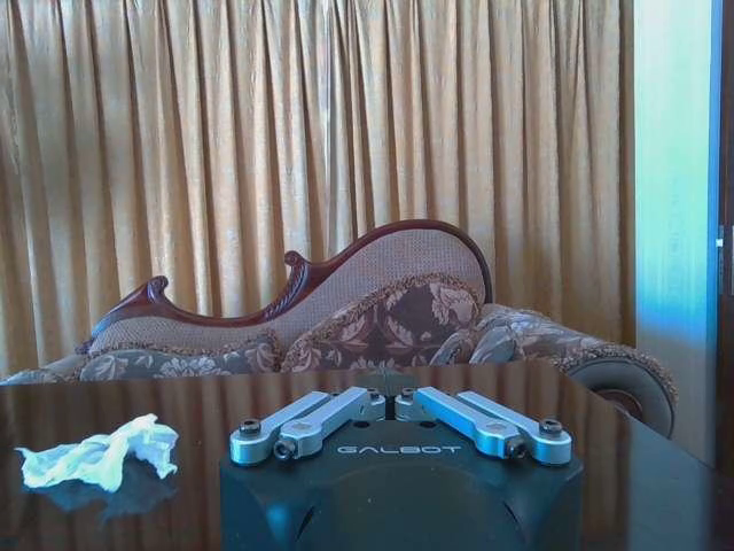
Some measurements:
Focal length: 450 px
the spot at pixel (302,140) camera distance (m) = 2.3
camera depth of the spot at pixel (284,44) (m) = 2.3
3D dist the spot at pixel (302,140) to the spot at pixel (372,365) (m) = 1.3
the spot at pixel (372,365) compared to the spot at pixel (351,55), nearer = spot at pixel (372,365)
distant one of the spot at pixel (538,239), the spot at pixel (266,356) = spot at pixel (538,239)
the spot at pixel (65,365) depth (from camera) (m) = 1.6
